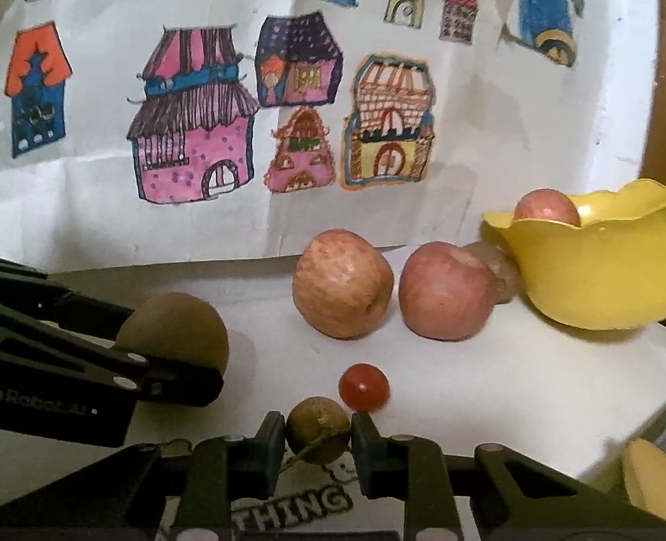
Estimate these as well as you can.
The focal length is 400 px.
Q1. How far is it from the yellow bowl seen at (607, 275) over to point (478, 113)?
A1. Approximately 17.1 centimeters.

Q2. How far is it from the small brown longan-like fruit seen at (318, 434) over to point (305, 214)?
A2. Approximately 17.5 centimeters.

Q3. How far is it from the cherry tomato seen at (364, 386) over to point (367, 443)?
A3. Approximately 9.2 centimeters.

